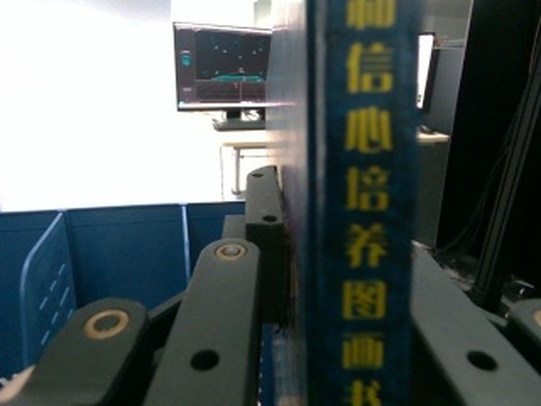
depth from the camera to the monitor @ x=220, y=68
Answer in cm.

159.5cm

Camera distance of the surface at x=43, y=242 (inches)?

8.4in

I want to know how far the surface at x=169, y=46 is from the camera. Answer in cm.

149.0cm

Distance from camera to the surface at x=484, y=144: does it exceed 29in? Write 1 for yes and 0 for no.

1

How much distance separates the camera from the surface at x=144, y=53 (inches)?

57.0in

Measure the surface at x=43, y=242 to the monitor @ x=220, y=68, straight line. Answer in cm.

151.3cm

